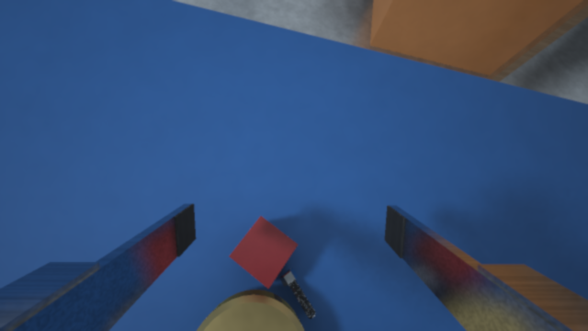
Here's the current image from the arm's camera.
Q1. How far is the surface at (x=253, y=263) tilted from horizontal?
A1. 0°

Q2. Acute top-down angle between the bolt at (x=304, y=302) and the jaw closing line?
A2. 55°

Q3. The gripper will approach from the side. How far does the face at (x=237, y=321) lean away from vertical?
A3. 90°

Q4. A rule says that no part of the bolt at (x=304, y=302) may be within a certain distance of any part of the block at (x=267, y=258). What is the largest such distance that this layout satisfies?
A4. 0.5 cm

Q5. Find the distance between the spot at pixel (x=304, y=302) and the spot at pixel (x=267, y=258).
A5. 5.4 cm

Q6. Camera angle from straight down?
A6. 23°

